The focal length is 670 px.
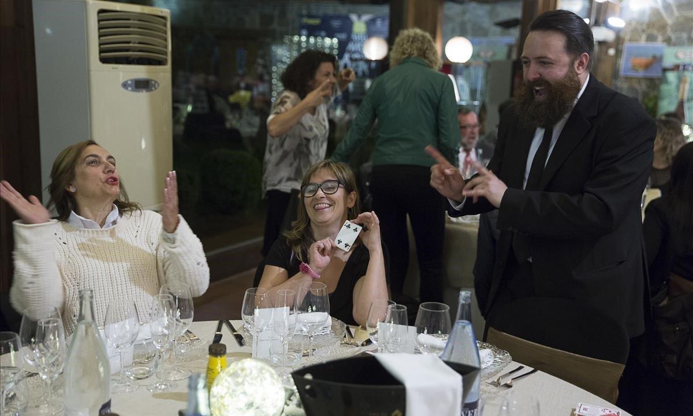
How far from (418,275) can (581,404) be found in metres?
2.85

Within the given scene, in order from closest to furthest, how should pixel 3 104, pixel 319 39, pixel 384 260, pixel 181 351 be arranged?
pixel 181 351 → pixel 384 260 → pixel 3 104 → pixel 319 39

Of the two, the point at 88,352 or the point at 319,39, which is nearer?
the point at 88,352

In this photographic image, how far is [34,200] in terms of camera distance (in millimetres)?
2127

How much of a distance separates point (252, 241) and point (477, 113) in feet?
10.8

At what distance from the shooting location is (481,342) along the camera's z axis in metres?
2.10

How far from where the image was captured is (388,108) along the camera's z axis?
172 inches

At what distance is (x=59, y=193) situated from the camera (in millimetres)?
2475

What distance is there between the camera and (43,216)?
7.00 ft

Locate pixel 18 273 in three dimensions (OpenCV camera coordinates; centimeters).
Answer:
(-106, 21, 216)

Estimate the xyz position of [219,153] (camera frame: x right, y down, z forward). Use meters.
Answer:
(-1.08, -0.46, 5.66)

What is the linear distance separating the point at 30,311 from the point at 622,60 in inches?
271

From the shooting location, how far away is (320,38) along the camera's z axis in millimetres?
6844

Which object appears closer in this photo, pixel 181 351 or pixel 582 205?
pixel 181 351

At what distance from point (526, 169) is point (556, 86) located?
1.20ft

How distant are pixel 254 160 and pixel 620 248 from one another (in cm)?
404

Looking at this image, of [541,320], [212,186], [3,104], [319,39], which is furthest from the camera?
[319,39]

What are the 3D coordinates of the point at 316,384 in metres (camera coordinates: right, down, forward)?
(-0.06, 0.33, 1.25)

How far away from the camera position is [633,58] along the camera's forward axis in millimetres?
7316

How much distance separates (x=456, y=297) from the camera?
4.37 m

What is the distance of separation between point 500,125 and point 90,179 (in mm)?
1658

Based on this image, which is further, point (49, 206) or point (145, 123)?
point (145, 123)

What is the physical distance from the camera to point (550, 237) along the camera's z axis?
2.49 m
